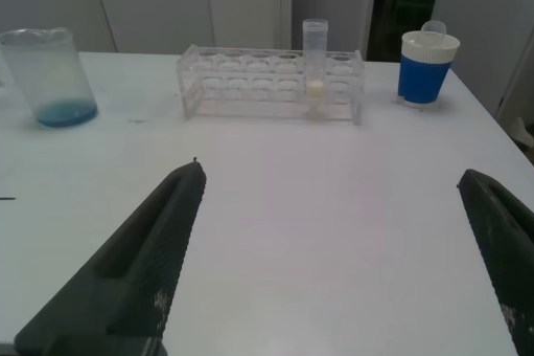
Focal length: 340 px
length the blue white-rimmed paper cup please
Round it.
I make the blue white-rimmed paper cup about 10 cm.

Does the blue white-rimmed paper cup measure less than 14 cm from side to side?
Yes

